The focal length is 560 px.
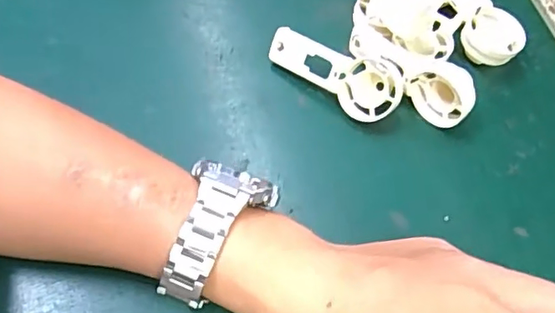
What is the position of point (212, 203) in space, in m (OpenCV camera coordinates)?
(-0.032, 0.023, 0.276)

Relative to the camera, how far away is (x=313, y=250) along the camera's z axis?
0.279m

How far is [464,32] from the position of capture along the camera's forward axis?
383mm

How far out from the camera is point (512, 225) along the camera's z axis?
1.108 feet

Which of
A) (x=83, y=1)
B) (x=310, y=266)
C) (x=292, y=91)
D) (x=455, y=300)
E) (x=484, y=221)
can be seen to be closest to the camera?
(x=455, y=300)

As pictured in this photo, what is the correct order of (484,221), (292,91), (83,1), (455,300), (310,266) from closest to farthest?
1. (455,300)
2. (310,266)
3. (484,221)
4. (292,91)
5. (83,1)

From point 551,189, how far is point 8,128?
313 millimetres

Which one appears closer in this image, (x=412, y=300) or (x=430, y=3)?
(x=412, y=300)

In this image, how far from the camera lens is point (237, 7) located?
41.0 cm

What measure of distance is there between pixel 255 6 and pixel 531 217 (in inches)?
9.24

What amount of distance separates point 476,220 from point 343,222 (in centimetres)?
8.1

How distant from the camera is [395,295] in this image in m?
0.250

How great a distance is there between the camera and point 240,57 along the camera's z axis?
0.392 meters

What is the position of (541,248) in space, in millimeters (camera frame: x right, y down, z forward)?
(156, 54, 331)

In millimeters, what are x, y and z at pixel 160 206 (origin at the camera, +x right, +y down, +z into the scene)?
(-57, 24, 275)

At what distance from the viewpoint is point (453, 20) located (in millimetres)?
383

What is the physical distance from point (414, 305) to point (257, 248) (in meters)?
0.078

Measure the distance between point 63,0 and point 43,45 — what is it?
0.045m

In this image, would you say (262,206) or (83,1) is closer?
(262,206)

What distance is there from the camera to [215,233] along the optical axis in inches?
10.56

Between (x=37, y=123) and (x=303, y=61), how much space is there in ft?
0.552

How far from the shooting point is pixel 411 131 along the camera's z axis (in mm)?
366
